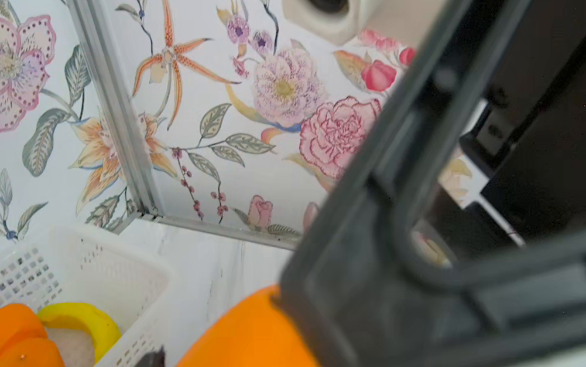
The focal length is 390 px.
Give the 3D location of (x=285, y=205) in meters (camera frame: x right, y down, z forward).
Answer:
(-0.014, 0.033, 0.689)

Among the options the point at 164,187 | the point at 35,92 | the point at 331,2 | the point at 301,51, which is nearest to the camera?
the point at 331,2

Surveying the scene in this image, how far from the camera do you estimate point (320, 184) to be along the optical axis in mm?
638

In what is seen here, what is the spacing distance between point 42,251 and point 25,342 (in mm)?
130

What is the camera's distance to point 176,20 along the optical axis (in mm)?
582

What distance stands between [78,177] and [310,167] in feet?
1.314

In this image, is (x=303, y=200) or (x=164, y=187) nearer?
(x=303, y=200)

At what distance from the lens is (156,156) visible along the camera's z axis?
746mm

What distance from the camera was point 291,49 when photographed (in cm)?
53.8

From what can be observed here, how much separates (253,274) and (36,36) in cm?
46.3

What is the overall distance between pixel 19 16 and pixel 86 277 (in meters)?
0.359

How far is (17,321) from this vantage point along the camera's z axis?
1.559ft

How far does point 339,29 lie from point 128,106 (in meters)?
0.658

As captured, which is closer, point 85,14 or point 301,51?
point 301,51

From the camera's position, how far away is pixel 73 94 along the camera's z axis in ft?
2.097

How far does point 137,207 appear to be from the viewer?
797 millimetres

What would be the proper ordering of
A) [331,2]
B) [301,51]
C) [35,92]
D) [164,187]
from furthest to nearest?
[164,187] → [35,92] → [301,51] → [331,2]

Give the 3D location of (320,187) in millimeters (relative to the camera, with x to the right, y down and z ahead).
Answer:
(44, 4, 641)

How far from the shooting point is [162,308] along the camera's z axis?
1.436ft

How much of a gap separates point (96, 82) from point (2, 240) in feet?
0.893

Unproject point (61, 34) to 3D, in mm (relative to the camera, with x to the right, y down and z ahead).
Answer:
(-365, -221, 600)

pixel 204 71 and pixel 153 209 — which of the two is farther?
pixel 153 209

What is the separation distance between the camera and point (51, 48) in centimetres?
59.2
